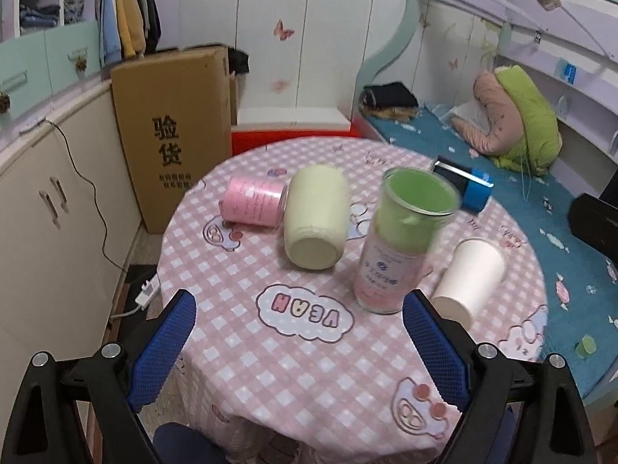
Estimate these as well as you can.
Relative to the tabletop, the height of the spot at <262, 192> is 52 mm.
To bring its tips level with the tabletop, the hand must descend 133 mm.
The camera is 242 mm above the tabletop.
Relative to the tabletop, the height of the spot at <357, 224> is 0 mm.
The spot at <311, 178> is 73 mm above the tabletop.
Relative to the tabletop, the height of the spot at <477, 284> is 54 mm.
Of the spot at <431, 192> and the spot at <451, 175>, the spot at <431, 192> is higher.
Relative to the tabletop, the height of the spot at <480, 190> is 48 mm.
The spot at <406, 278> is 59 mm above the tabletop.
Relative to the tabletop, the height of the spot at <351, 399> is 0 mm.
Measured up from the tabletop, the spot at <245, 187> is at 57 mm.
